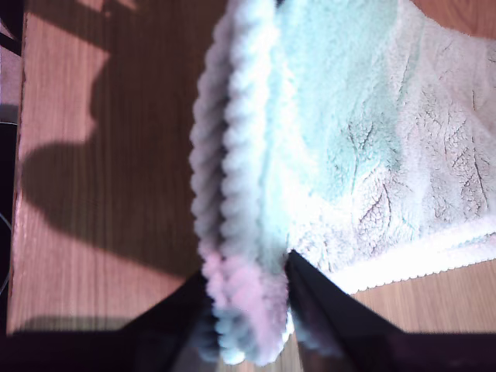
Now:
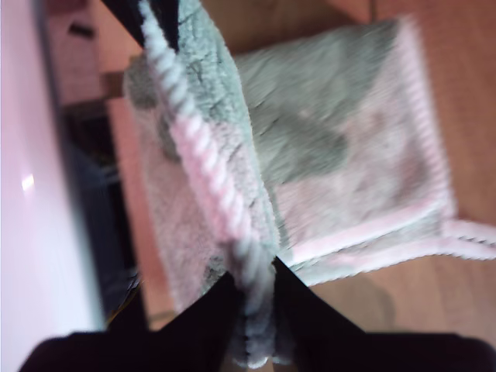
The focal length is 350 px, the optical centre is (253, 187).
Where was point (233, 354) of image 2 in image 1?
on the gripper
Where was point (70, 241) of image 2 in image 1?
out of view
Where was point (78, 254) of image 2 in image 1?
out of view
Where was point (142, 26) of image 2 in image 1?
moved
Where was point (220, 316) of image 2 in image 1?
on the gripper
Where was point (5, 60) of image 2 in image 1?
out of view
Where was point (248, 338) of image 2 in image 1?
on the gripper
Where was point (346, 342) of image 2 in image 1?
on the gripper
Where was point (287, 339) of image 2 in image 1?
on the gripper
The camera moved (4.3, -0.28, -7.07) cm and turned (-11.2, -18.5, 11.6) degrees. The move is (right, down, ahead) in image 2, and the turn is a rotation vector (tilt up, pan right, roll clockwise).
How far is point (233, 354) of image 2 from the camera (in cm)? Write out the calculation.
Same point in image 1: it moves with the camera, so can't triangulate
Depth ≈ 8.7 cm
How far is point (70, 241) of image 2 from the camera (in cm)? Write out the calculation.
Same point in image 1: out of view, so can't triangulate
Depth ≈ 20.2 cm
